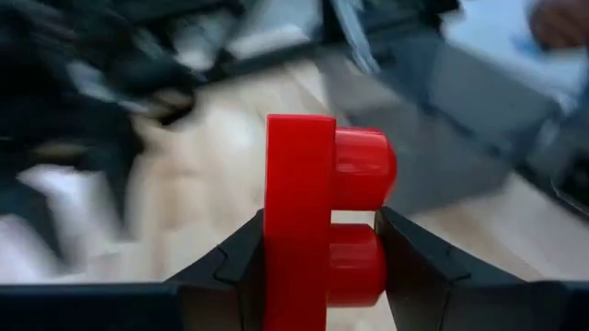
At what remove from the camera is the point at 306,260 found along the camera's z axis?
0.080 metres

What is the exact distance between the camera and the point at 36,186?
177 millimetres

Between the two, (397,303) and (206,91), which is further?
(206,91)

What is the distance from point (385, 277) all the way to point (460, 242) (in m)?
0.171

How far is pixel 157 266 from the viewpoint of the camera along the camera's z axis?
249 millimetres

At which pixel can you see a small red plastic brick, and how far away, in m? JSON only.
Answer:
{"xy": [317, 221], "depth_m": 0.080}

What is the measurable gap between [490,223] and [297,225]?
0.218 m

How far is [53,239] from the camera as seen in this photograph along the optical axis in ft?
0.526

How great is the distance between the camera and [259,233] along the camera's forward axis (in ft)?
0.275

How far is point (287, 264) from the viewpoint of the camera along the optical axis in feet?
0.263

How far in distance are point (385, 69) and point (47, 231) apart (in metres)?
0.352

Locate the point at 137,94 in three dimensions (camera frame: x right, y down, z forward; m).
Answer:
(-0.099, -0.046, 0.183)

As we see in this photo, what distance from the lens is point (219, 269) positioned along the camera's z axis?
63 millimetres

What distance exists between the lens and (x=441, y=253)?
2.80 inches

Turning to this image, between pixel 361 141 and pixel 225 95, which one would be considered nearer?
pixel 361 141

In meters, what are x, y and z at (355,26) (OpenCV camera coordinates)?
(0.090, -0.219, 0.458)

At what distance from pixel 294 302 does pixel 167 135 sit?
370 mm
